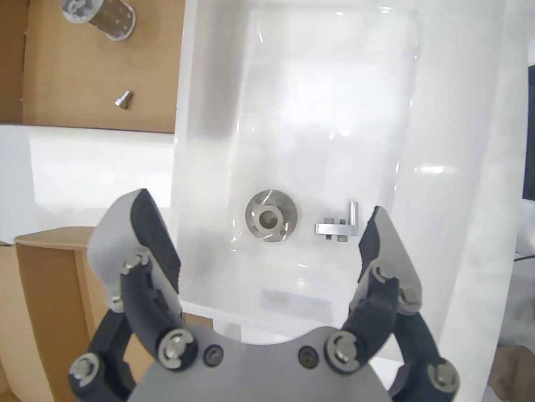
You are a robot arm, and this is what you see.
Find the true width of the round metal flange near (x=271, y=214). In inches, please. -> 2.2 in
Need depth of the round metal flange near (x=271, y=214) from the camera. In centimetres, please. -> 23.8 cm
